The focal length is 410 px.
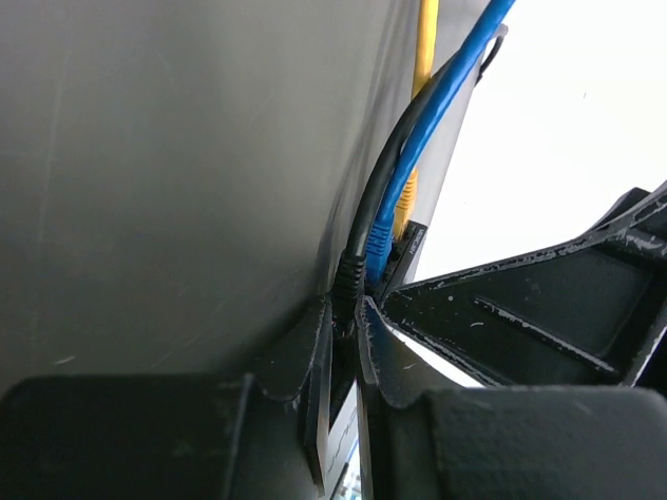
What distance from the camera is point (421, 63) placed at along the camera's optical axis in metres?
0.148

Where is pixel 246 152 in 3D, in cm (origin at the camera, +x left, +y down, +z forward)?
(1.7, -1.9, 8.2)

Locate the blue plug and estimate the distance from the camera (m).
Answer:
(383, 234), 0.159 m

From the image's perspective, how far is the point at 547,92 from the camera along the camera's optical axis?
0.448 m

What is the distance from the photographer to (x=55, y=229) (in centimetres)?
5.0

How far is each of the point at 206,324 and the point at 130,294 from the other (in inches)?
1.05

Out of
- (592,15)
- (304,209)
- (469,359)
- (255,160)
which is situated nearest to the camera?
(255,160)

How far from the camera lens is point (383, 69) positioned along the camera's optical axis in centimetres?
14.1

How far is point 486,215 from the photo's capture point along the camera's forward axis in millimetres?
517

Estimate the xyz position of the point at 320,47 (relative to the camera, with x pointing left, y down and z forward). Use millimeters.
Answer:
(3, -47, 96)

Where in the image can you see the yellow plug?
(408, 188)

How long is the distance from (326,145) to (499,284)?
0.255ft

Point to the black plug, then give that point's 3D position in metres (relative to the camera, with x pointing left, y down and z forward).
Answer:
(349,286), at (-0.006, 0.013, 0.145)

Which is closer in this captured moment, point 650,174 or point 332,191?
point 332,191

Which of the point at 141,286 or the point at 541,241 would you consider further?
the point at 541,241

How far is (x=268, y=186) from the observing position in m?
0.096

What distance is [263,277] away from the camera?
0.362 ft

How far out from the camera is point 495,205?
0.509m

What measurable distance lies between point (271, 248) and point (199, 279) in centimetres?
2.9
